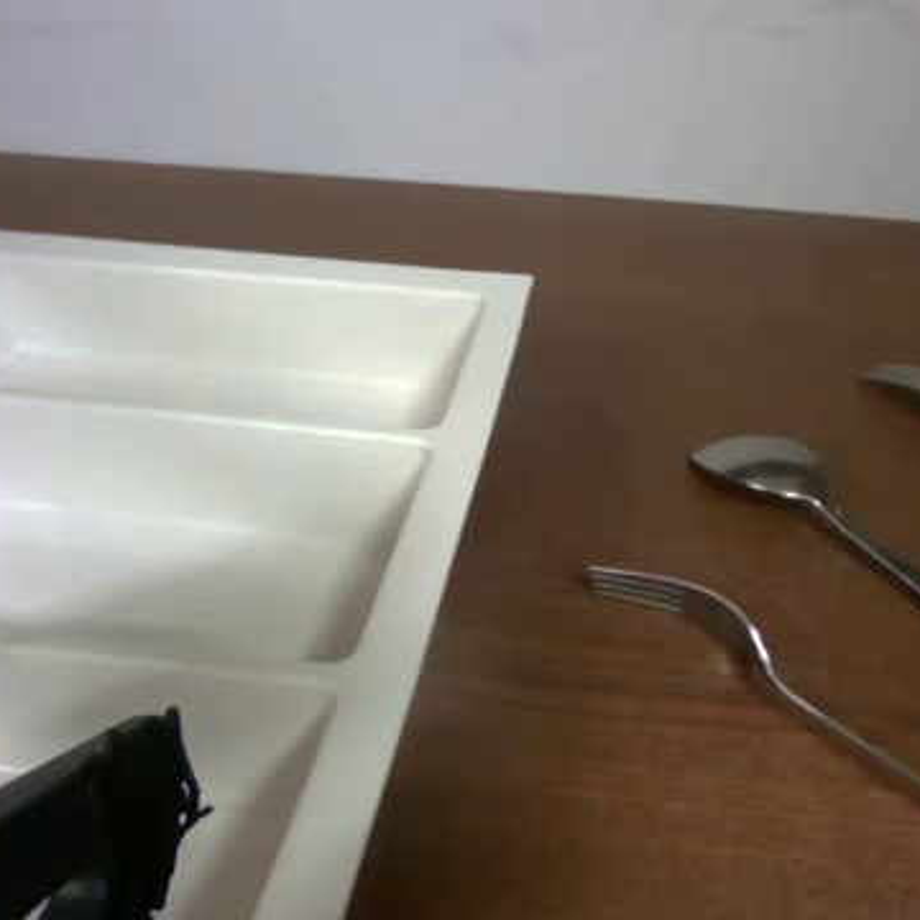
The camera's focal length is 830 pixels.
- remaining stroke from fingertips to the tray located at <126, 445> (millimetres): 208
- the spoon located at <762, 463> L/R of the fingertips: right
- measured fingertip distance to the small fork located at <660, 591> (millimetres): 219
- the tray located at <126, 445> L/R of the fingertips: left
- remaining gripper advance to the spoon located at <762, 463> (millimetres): 251
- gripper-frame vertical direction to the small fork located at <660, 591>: down
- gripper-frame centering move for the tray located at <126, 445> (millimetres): left by 169, then down by 53
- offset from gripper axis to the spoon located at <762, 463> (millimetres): right by 78, then down by 79
